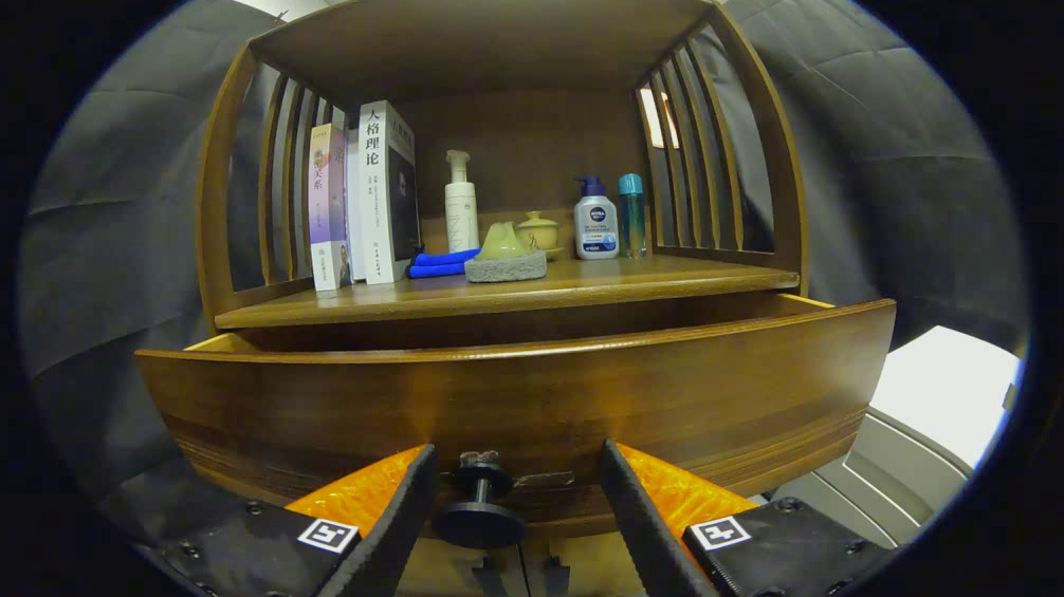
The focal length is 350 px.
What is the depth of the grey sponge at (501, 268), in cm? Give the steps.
Real size ~ 7.3 cm
Edges: (465, 274), (546, 262)
Size in the image = sqrt((546 - 465)**2 + (274 - 262)**2) = 82 px
Distance = focal length * real size / size in the image = 350 * 7.3 / 82 = 31.2 cm
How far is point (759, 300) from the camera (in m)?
0.258
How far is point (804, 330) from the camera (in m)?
0.134
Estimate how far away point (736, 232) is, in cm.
32.5
